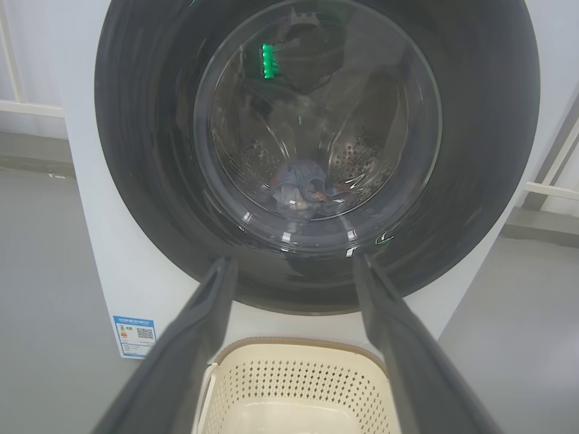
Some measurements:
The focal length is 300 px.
point <65, 49> → point <7, 179> length (cm) = 121
farther from camera (point <519, 411> vs point <464, 135>) = point <519, 411>
depth reading for point <529, 389> (cm) = 61
front-most of point <7, 179>, point <567, 294> = point <567, 294>
distance from camera to point <91, 117> (cm) = 35
point <65, 49> camera depth (cm) = 31
